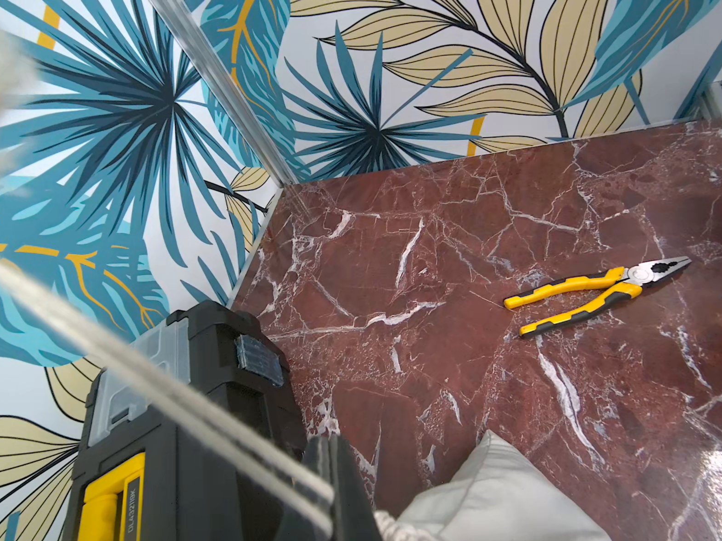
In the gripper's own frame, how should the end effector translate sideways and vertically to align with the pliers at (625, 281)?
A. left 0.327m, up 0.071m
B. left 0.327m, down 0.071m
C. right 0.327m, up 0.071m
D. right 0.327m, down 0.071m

D.

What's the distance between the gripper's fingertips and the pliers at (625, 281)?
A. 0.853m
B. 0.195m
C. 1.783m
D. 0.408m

D.

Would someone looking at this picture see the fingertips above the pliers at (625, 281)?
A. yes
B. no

B.

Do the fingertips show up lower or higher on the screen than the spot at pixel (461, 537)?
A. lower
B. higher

B.

